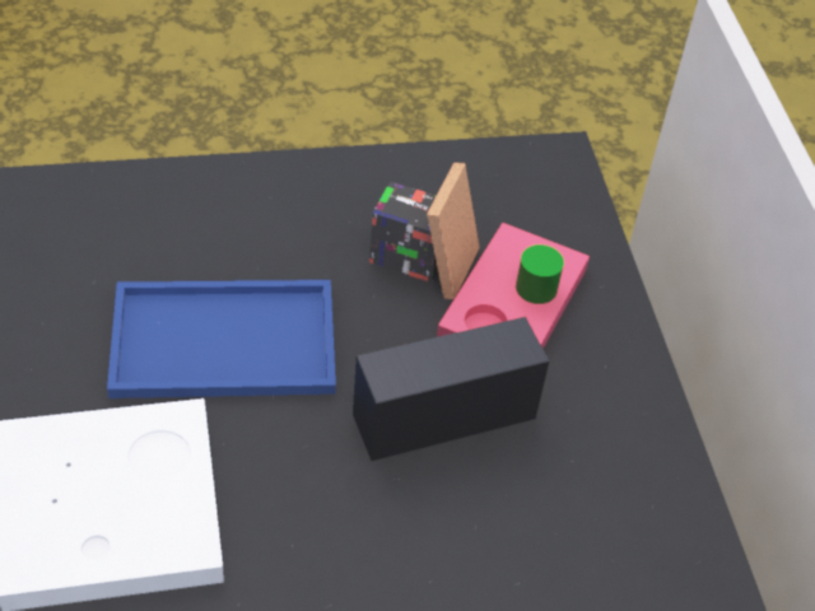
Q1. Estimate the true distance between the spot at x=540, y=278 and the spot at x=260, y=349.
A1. 0.268 m

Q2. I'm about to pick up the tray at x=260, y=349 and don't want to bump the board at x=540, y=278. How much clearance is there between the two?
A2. 0.098 m

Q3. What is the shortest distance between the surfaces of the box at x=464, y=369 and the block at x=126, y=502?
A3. 0.129 m

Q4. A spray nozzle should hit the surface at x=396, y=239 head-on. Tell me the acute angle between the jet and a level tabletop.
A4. 0 degrees

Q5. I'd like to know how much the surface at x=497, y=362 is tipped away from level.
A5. 0 degrees

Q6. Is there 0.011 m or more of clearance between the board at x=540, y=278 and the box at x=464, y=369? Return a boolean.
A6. False

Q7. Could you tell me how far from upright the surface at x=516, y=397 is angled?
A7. 0 degrees

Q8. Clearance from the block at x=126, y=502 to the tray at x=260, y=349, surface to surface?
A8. 0.022 m

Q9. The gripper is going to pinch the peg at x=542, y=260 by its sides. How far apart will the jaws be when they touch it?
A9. 0.041 m

